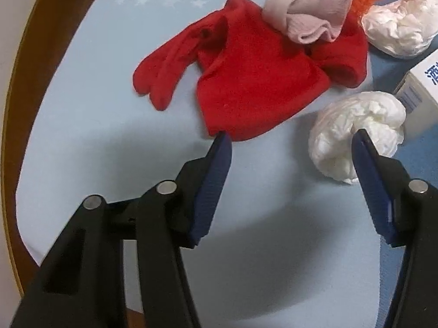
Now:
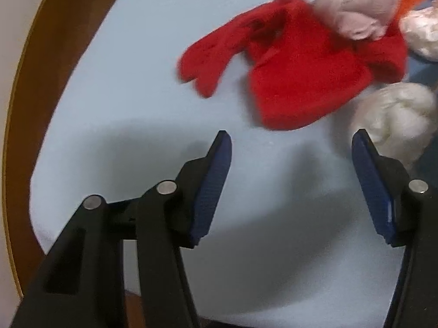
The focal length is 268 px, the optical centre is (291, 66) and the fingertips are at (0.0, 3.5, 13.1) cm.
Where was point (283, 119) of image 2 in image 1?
[235, 129]
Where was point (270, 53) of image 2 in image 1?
[217, 63]
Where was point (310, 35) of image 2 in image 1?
[261, 41]
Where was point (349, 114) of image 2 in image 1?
[307, 121]
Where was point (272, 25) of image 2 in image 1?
[217, 34]
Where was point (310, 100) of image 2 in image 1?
[263, 109]
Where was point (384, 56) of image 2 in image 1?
[339, 59]
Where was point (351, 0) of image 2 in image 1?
[299, 1]
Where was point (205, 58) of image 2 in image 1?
[158, 71]
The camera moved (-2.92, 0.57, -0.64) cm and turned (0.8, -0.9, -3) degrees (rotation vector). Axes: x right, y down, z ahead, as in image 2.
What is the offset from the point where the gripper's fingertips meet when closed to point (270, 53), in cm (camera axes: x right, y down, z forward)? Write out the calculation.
Match in image 1: (217, 63)
Lens distortion: small
With the camera's turn undone = (217, 63) rotated by (-0.8, 0.9, 3) degrees = (222, 63)
Disparity in x = 222 - 270 = -48 px
Pixels from centre = 222 - 291 = -69 px
Depth = (focal length × move right - pixels from centre × move ahead) / disparity = (268 × (-2.92) - (-69) × (-0.64)) / (-48) = (-782.56 - 44.16) / (-48) = -826.72 / (-48) = 17.2 cm
Right of the camera = (x - centre x) × depth / focal length = (270 - 291) × 17.2 / 268 = -1.3 cm
Down from the camera = (y - centre y) × depth / focal length = (53 - 66) × 17.2 / 268 = -0.8 cm
From the fingertips = (right, down, depth) - fingertips = (-1.3, -0.8, 17.2) - (0.0, 3.5, 13.1) = (-1.3, -4.3, 4.1) cm
Between the fingers? no
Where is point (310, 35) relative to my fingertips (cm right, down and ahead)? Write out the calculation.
Match in image 1: (261, 41)
Lens distortion: small
With the camera's turn undone = (261, 41) rotated by (-0.8, 0.9, 3) degrees = (267, 43)
Disparity in x = 267 - 310 = -43 px
Pixels from centre = 267 - 291 = -24 px
Depth = (focal length × move right - pixels from centre × move ahead) / disparity = (268 × (-2.92) - (-24) × (-0.64)) / (-43) = (-782.56 - 15.36) / (-43) = -797.92 / (-43) = 18.6 cm
Right of the camera = (x - centre x) × depth / focal length = (310 - 291) × 18.6 / 268 = 1.3 cm
Down from the camera = (y - centre y) × depth / focal length = (35 - 66) × 18.6 / 268 = -2.2 cm
From the fingertips = (right, down, depth) - fingertips = (1.3, -2.2, 18.6) - (0.0, 3.5, 13.1) = (1.3, -5.7, 5.5) cm
Between the fingers? no
